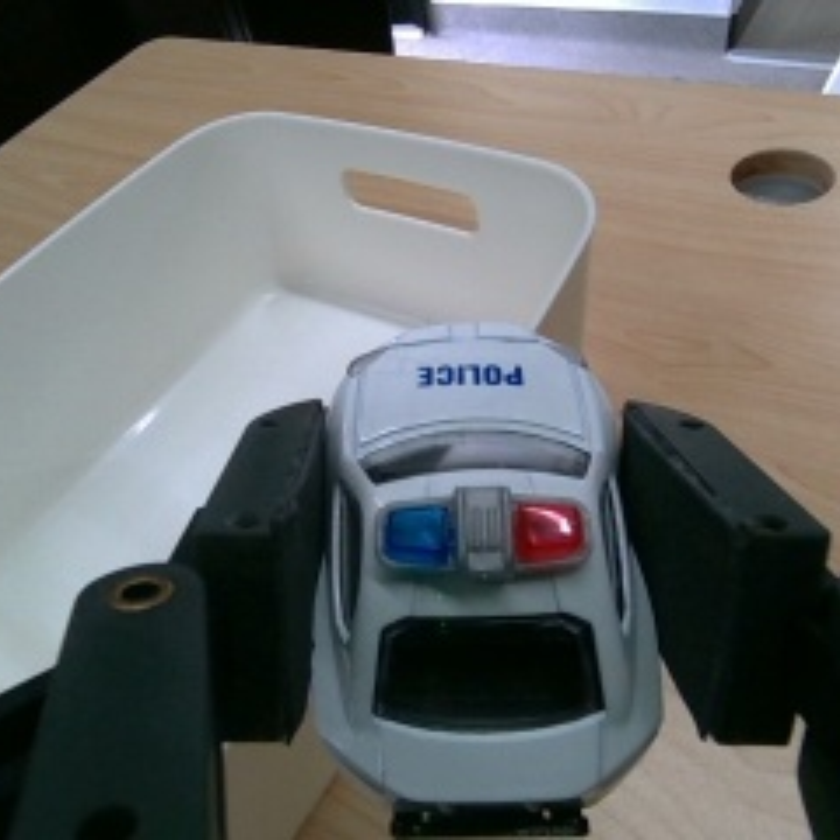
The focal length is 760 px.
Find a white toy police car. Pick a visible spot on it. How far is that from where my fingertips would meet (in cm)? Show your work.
Where the fingertips would meet: at (468, 463), depth ≈ 11.2 cm
White toy police car: at (484, 656), depth ≈ 8.5 cm
Ahead = object depth - fingertip depth = 8.5 - 11.2 = -2.7 cm
Right of the fingertips ≈ 0.0 cm
Down from the fingertips ≈ 2.0 cm
Total distance = sqrt(ahead^2 + right^2 + down^2) = sqrt((-2.7)^2 + 0.0^2 + 2.0^2) = 3.4 cm
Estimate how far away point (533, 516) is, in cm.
8.6
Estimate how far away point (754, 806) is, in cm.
21.8
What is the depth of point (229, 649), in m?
0.075
